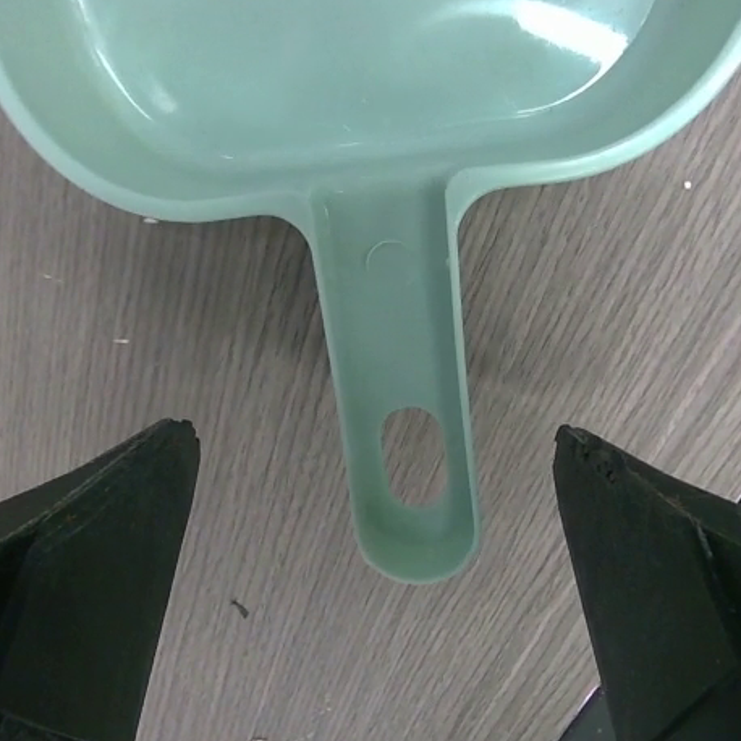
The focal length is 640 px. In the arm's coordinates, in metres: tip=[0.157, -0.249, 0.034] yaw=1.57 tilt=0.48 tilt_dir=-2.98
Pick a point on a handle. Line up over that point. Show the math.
Handle: at (382, 240)
Where the gripper would land: (375, 438)
Error right in the image ≈ 0.003 m
Error up in the image ≈ 0.051 m
Image right, in the arm's axes = (cos(yaw), sin(yaw)) = (cos(1.57), sin(1.57)) = (0.001, 1.000)
Image up, in the arm's axes = (-sin(yaw), cos(yaw)) = (-1.000, 0.001)
Move = error right × image right + error up × image up = 0.003 × (0.001, 1.000) + 0.051 × (-1.000, 0.001) = (-0.051, 0.003) m
Target = tip + move = (0.157, -0.249) + (-0.051, 0.003) = (0.106, -0.246) m
Length of the move = √((-0.051)² + 0.003²) = 0.051 m
Lined up to begin with (within 0.02 m)? 0.051 ≥ 0.02, so no
